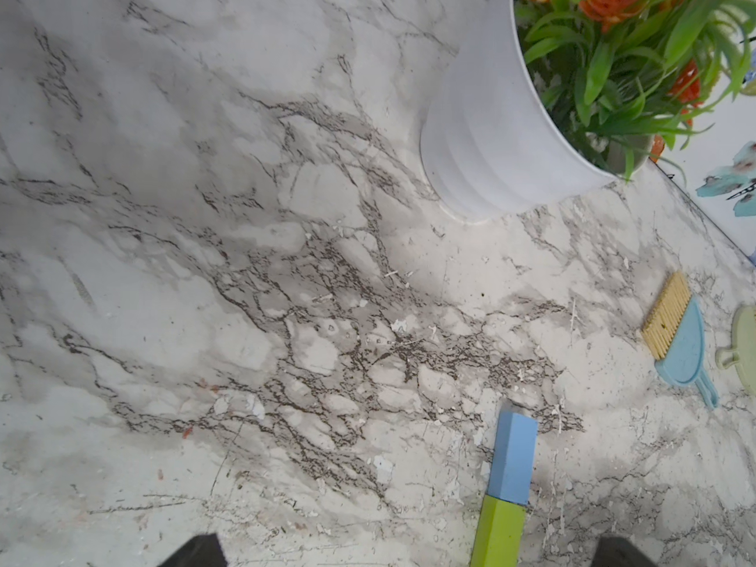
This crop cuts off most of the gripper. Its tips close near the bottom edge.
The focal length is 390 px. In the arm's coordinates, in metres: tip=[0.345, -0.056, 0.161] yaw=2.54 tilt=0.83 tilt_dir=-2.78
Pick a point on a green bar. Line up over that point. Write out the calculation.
Green bar: pixel (497, 547)
Going straight down, the gripper lands at: (266, 472)
Offset right in the image: about 0.155 m
Offset up in the image: about -0.058 m
Image right, in the arm's axes = (cos(yaw), sin(yaw)) = (cos(2.54), sin(2.54)) = (-0.824, 0.566)
Image up, in the arm's axes = (-sin(yaw), cos(yaw)) = (-0.566, -0.824)
Move = offset right * image right + offset up * image up = 0.155 * (-0.824, 0.566) + (-0.058) * (-0.566, -0.824) = (-0.095, 0.136) m
New position = tip + move = (0.345, -0.056) + (-0.095, 0.136) = (0.250, 0.080) m
Distance to move = sqrt((-0.095)^2 + 0.136^2) = 0.166 m
Lined up already (within 0.02 m)? 0.166 >= 0.02, so no
